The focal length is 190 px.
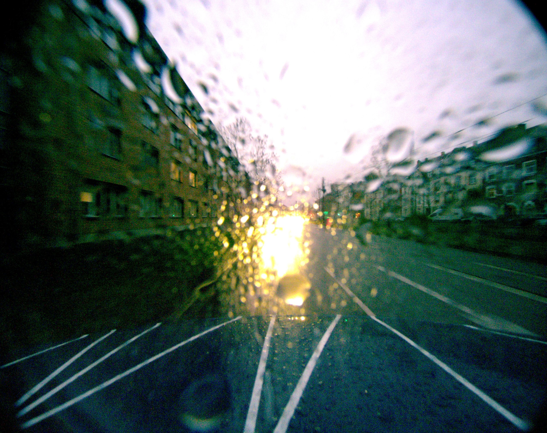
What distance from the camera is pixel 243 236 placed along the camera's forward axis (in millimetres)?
14511

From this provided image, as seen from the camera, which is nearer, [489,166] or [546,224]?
[546,224]

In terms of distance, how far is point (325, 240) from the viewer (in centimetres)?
1303

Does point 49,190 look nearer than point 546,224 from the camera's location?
Yes

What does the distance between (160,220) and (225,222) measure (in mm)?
19538

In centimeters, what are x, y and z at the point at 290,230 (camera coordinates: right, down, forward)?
(181, 142, 2224)

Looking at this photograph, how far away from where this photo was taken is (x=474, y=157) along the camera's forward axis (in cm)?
4136

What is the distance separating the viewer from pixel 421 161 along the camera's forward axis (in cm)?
6136

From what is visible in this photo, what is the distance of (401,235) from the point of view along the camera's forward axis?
1246cm

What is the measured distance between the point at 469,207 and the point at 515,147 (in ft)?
40.8

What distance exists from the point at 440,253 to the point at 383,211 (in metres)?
74.9

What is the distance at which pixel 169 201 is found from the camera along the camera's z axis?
1761 cm

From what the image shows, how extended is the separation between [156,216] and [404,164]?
1999 centimetres

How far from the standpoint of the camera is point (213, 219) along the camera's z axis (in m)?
28.2

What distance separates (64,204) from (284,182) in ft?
75.4

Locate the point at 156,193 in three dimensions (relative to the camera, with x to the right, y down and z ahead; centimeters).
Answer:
(-932, -199, 1516)

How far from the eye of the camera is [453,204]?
43.5 m

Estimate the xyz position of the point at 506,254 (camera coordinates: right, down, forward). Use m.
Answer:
(8.09, 1.23, 6.69)

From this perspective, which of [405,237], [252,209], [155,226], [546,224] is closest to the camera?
[405,237]

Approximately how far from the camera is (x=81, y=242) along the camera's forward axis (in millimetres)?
9346

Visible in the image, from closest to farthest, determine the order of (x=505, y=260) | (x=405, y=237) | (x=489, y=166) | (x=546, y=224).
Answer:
(x=505, y=260) < (x=405, y=237) < (x=546, y=224) < (x=489, y=166)

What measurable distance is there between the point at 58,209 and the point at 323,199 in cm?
3781

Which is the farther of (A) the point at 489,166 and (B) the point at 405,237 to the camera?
(A) the point at 489,166
